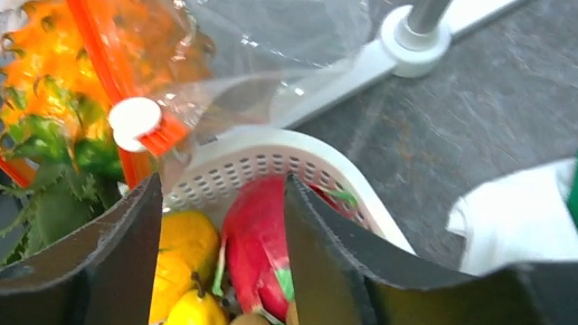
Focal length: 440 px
how far do I still have to push forward to be even with the white slotted basket at (226, 163) 9.6 centimeters
